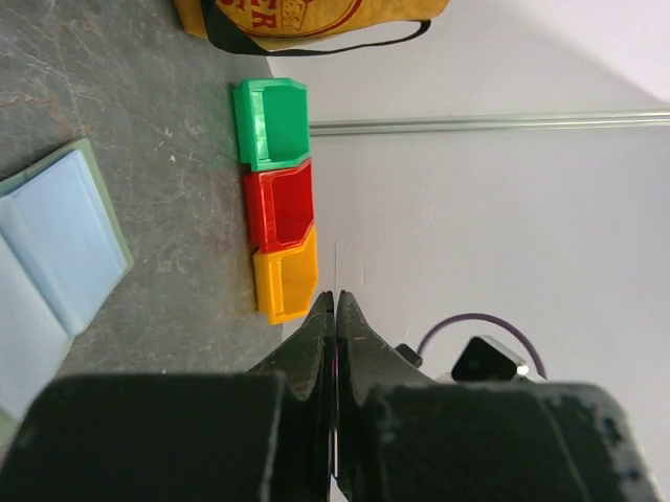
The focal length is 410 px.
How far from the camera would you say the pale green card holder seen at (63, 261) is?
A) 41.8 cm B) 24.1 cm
B

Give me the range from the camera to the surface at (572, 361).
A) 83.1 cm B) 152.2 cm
A

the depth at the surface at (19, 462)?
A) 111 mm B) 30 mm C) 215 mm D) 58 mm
B

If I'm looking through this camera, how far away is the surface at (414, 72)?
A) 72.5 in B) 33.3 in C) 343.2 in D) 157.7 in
B

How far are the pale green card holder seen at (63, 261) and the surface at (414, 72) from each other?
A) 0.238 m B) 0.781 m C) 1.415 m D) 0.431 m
B

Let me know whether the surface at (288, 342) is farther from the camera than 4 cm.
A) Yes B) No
A

